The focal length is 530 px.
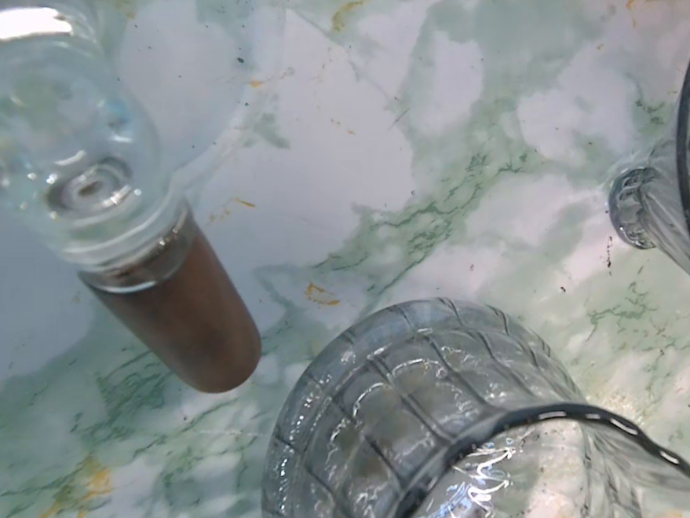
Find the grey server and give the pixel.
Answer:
(432, 464)

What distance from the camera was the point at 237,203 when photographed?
18.7 centimetres

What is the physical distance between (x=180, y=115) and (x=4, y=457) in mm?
109

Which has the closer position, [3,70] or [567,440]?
[3,70]

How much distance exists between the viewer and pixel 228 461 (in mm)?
185

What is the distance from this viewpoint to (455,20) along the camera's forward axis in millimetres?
198

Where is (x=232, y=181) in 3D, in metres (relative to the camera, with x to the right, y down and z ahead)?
(-0.036, -0.025, 0.187)

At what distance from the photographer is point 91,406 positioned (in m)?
0.181

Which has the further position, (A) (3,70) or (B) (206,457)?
(B) (206,457)

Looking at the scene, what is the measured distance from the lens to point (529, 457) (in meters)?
0.196

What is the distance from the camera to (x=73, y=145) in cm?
8.2

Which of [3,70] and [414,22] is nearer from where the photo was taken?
[3,70]

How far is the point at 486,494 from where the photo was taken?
19.4 cm

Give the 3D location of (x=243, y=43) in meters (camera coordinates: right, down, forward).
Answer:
(-0.033, -0.069, 0.189)

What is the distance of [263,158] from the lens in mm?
189

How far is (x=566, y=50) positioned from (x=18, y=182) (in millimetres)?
195

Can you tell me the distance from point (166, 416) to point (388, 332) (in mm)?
75

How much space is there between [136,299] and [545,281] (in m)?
0.152
